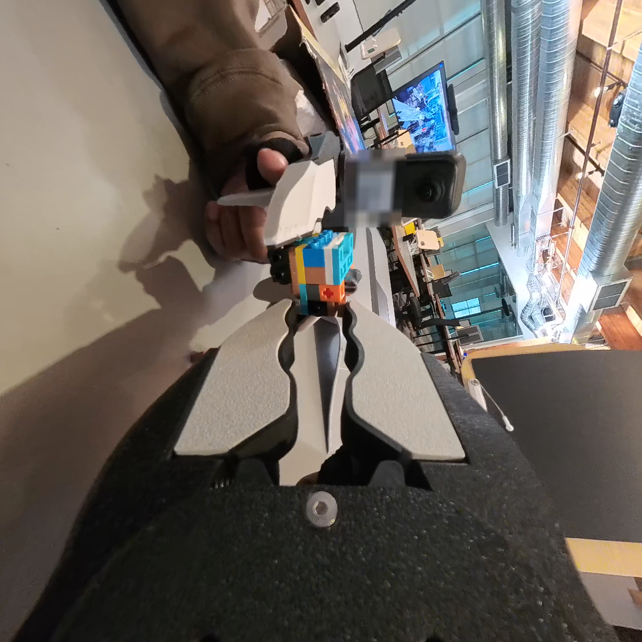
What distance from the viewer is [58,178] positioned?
146mm

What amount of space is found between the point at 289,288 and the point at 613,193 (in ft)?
12.973

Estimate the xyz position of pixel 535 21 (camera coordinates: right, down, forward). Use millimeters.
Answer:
(2710, -3779, 3403)

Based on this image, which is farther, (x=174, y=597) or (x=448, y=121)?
(x=448, y=121)

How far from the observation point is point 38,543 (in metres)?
0.108

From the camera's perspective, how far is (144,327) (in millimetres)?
166

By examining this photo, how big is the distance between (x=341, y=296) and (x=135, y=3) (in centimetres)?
26.2

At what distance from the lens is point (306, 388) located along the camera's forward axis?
0.302 m

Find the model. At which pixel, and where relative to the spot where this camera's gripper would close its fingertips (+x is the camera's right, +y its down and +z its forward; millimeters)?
[319,271], offset (0, -14, -26)

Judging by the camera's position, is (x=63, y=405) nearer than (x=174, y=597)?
No

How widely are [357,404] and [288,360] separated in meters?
0.038

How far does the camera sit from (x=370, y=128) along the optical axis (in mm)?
4670

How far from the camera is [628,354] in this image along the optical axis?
49.4 centimetres

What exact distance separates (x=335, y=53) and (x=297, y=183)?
225.4cm

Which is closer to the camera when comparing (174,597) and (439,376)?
(174,597)

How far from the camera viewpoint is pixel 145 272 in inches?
6.90

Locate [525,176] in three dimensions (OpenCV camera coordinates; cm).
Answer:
(378.7, -267.2, 498.8)

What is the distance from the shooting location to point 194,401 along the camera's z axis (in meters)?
0.074
